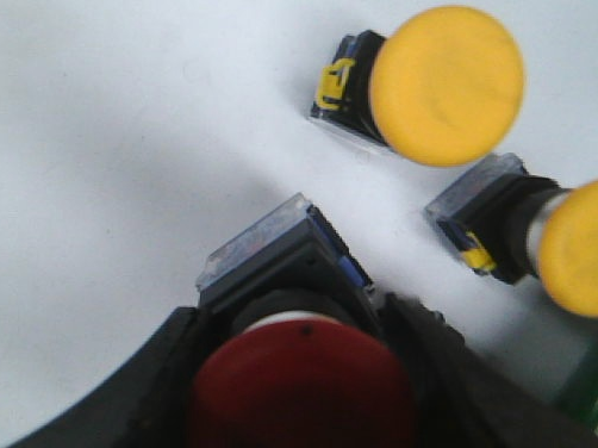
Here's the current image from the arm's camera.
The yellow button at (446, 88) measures 0.037 m across.
